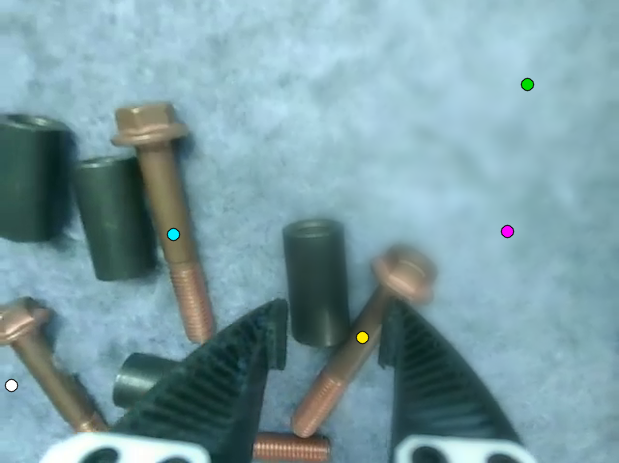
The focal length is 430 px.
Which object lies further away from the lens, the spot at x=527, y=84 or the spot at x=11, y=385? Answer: The spot at x=11, y=385.
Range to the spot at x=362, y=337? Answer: ~132 millimetres.
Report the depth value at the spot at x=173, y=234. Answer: ~128 millimetres.
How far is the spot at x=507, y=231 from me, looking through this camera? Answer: ~128 millimetres.
